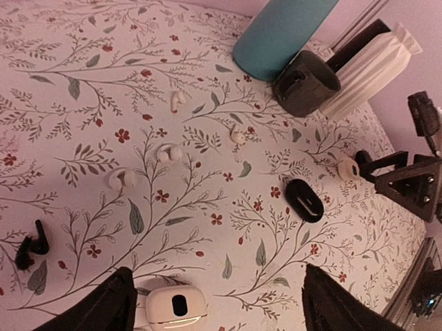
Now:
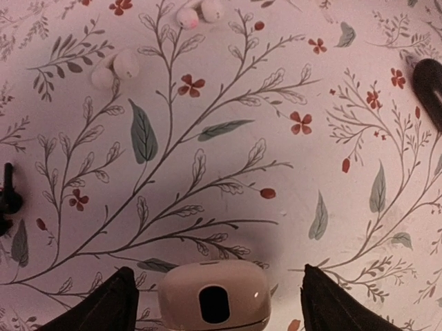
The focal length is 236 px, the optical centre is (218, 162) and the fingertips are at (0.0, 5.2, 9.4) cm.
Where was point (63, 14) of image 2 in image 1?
[82, 126]
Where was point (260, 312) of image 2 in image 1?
[203, 310]
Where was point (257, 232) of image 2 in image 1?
[195, 273]
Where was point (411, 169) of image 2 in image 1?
[283, 242]
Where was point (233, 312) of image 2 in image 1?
[189, 309]
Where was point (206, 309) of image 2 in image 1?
[175, 307]
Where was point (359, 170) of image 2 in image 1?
[248, 243]
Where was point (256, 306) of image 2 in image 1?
[201, 307]
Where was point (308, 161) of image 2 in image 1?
[220, 238]
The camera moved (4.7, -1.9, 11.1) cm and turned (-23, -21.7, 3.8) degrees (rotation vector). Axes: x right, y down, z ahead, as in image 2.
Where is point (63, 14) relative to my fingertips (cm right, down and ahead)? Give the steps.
In image 1: (82, 126)
Lens distortion: too large to triangulate
Depth by eye ≈ 12.0 cm
Right of the camera ≈ -11.1 cm
Down from the camera ≈ -10.6 cm
Offset = (right, down, depth) - fingertips = (-11.1, -10.6, 12.0) - (0.0, 5.2, 9.4) = (-11.1, -15.8, 2.6) cm
Between the fingers? no
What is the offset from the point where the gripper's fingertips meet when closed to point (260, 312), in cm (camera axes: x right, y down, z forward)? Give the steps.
In image 1: (203, 310)
Lens distortion: too large to triangulate
Depth by eye ≈ 9.0 cm
Right of the camera ≈ 1.9 cm
Down from the camera ≈ 6.7 cm
Offset = (right, down, depth) - fingertips = (1.9, 6.7, 9.0) - (0.0, 5.2, 9.4) = (1.9, 1.5, -0.4) cm
Between the fingers? maybe
